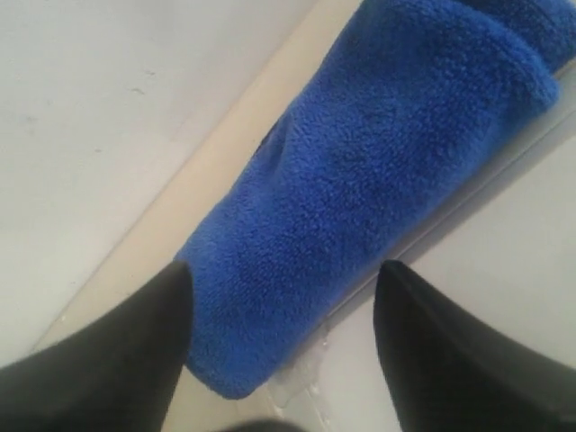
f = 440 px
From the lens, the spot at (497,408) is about 6.0 centimeters away.
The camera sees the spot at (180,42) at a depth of 18.8 centimeters.
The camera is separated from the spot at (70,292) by 28.9 centimeters.
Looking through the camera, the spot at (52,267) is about 26.1 centimeters away.
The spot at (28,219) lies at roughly 22.3 centimeters from the camera.
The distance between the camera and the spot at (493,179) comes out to 13.5 centimeters.
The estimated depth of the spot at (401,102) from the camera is 11.9 centimeters.
